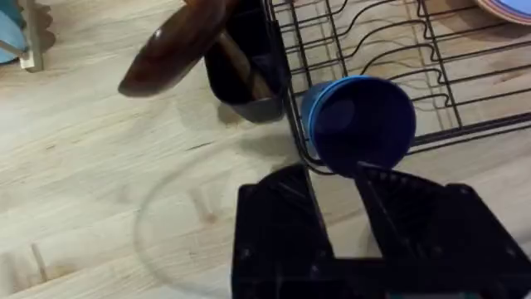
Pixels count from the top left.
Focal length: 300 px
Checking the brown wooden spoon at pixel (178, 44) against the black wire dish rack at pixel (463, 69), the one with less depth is the brown wooden spoon.
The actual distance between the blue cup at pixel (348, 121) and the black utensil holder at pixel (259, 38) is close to 127 mm.
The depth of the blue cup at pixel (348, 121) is 327 mm.
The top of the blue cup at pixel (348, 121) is 123 mm above the counter.
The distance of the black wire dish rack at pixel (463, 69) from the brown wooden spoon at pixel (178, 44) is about 364 mm.
